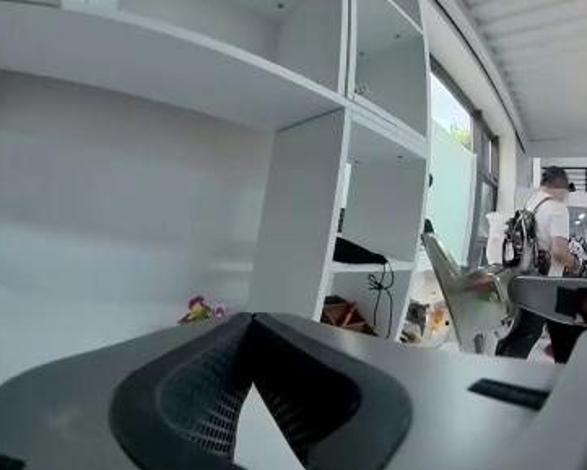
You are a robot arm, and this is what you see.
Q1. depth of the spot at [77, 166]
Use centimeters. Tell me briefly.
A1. The spot at [77, 166] has a depth from the camera of 38.2 cm.

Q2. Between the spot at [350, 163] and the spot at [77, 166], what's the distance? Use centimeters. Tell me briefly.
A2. Going straight from the spot at [350, 163] to the spot at [77, 166] covers 67.4 cm.

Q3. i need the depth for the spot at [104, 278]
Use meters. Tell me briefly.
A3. The spot at [104, 278] has a depth from the camera of 0.461 m.

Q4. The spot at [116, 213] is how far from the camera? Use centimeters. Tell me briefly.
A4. The distance from the camera to the spot at [116, 213] is 45.3 cm.

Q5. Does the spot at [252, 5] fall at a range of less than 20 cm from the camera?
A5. No.

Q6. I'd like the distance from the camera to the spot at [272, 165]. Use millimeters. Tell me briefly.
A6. Measured from the camera, the spot at [272, 165] is 526 mm away.

